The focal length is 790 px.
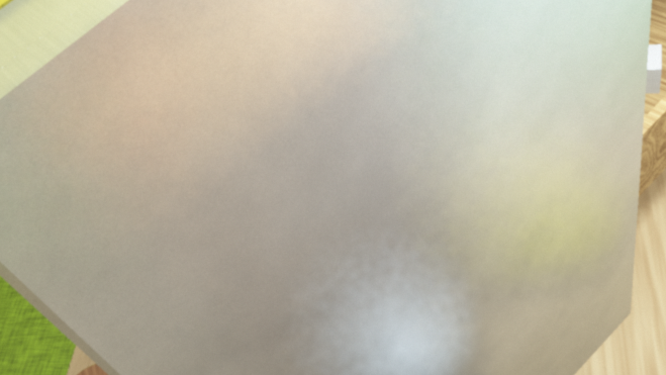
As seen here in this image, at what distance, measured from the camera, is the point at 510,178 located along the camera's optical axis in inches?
15.91

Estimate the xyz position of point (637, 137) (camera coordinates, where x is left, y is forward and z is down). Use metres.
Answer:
(-0.184, 0.489, -0.030)

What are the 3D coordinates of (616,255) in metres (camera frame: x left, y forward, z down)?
(-0.201, 0.568, 0.048)

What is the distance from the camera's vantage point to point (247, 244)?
0.289 meters

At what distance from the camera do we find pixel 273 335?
0.328 m

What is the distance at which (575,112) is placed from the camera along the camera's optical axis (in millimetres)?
417

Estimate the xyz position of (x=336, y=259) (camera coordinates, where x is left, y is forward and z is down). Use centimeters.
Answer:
(-0.1, 33.3, 3.0)

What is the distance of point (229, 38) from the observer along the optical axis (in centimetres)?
23.9

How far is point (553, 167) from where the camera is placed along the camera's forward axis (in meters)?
0.431

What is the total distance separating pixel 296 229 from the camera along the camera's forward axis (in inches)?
12.01

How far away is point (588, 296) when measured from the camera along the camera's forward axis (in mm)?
571

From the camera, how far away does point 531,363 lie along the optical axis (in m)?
0.558
